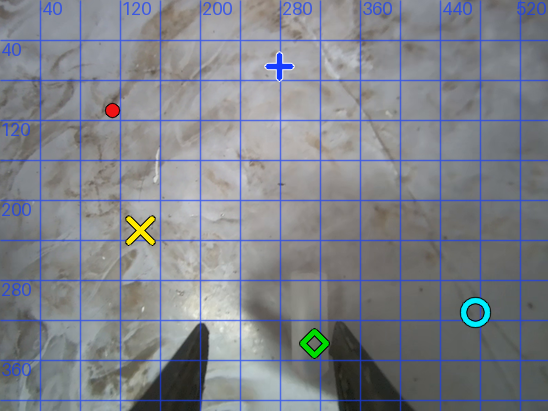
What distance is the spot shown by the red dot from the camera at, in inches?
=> 5.5 inches
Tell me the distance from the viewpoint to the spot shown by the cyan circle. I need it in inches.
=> 3.4 inches
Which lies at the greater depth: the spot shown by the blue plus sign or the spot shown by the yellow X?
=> The spot shown by the yellow X
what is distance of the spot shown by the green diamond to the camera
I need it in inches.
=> 4.0 inches
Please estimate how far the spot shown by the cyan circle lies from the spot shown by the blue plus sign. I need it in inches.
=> 4.9 inches
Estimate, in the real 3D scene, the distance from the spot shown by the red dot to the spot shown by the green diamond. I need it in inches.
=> 6.6 inches
